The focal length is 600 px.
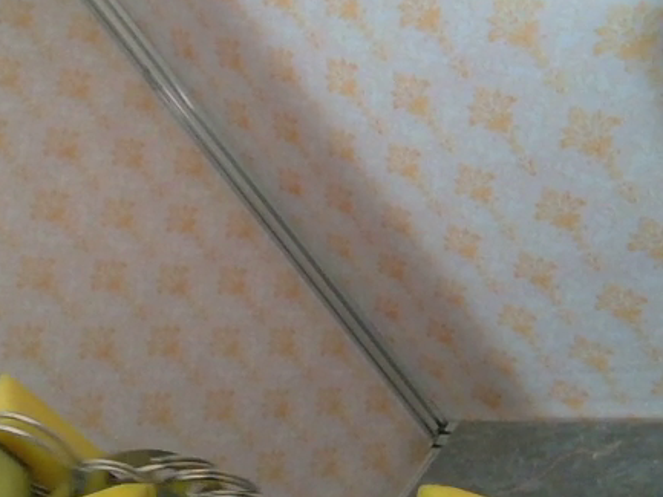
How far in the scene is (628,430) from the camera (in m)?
0.716

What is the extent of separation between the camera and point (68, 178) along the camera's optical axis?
816 millimetres

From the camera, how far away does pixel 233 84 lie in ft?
2.762

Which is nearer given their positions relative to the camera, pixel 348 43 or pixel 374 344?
pixel 348 43

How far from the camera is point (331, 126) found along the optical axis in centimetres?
76.8

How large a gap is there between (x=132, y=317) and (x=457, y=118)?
1.639ft

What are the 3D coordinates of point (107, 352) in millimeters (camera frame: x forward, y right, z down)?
(788, -305, 142)

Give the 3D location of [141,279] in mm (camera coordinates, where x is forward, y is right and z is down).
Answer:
(836, -271, 44)

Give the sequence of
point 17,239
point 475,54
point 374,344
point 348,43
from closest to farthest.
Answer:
point 475,54 → point 348,43 → point 17,239 → point 374,344

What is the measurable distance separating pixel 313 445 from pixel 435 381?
222 millimetres

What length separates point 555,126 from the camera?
22.84 inches

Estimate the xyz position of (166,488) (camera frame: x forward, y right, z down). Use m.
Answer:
(0.116, -0.033, 0.049)

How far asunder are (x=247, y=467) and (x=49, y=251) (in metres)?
0.414

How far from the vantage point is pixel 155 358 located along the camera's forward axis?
81.8cm

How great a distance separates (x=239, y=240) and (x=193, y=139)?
0.564ft

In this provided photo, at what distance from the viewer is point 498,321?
791 mm

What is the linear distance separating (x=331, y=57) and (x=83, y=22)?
424 mm

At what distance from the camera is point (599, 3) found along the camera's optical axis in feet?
1.626

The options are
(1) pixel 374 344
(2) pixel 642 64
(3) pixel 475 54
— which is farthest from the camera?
(1) pixel 374 344

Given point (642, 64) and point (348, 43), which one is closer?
point (642, 64)

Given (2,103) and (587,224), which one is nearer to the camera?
(587,224)

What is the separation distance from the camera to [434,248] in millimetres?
786

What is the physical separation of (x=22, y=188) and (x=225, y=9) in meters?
0.358
